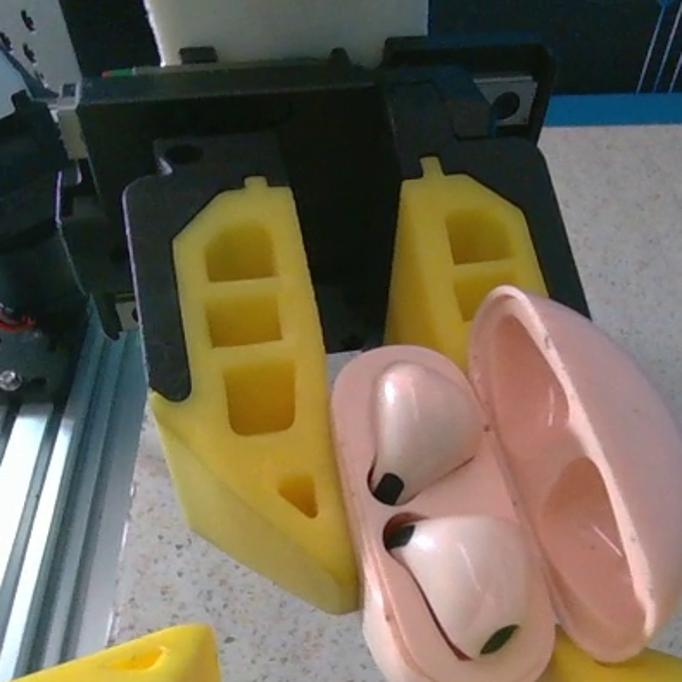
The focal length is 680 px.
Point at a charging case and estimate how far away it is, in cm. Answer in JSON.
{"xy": [582, 460], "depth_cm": 7.8}
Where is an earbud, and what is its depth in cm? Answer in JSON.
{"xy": [429, 422], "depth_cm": 8.4}
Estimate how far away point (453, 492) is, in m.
0.086
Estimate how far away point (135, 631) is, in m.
0.348
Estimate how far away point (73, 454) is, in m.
0.423
